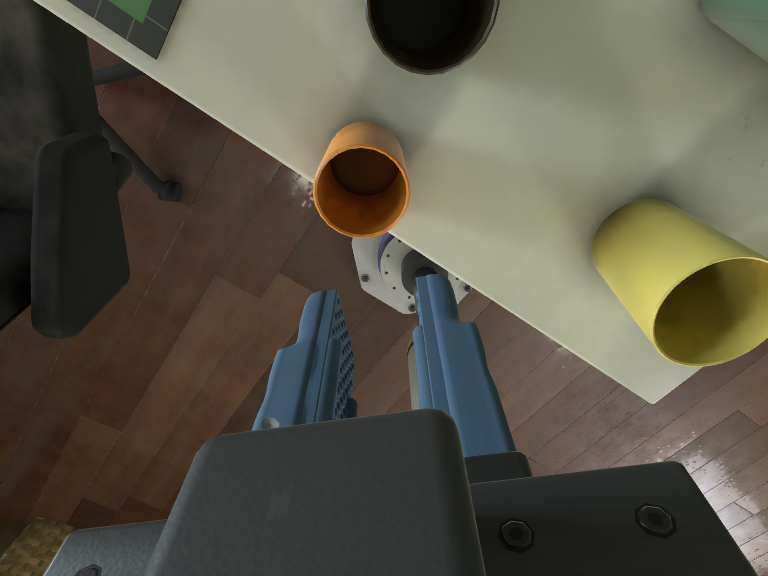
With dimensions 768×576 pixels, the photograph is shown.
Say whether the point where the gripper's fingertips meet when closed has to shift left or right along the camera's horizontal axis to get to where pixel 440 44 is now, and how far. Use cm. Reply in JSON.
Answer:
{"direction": "right", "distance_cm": 4.5}

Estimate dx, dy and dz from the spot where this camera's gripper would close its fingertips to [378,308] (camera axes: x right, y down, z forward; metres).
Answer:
(-0.016, 0.051, 1.244)

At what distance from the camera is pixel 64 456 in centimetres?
171.2

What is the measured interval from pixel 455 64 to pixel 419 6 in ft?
0.34

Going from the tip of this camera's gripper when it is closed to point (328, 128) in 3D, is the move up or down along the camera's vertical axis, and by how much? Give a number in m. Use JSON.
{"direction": "up", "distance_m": 0.149}

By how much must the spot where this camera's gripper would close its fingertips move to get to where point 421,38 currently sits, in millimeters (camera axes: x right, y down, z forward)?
(30, -207, 213)

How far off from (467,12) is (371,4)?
89 millimetres

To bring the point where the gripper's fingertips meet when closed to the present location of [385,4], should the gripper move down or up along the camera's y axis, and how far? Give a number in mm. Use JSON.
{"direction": "up", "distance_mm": 226}

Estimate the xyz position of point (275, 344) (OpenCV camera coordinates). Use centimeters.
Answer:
(-33.8, 17.6, 146.7)

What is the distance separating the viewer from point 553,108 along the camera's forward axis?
1.322 ft

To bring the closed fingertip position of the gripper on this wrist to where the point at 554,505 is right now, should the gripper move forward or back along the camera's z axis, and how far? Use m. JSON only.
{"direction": "back", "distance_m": 0.093}

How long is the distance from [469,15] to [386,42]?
0.06m

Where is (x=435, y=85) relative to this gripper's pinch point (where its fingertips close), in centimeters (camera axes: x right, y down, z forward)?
(4.3, -17.9, 23.5)

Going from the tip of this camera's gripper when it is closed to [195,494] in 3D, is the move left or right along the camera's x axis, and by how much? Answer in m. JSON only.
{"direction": "left", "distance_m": 0.020}

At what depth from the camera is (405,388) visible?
156.0cm

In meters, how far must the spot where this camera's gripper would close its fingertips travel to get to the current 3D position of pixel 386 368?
1.38

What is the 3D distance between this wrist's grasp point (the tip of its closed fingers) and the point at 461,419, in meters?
0.07

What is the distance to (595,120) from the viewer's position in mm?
408

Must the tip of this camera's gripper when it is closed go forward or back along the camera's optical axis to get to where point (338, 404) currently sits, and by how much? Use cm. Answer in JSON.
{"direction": "back", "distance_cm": 3.3}

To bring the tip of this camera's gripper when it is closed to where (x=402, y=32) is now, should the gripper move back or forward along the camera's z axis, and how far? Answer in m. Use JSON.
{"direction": "forward", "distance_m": 0.211}
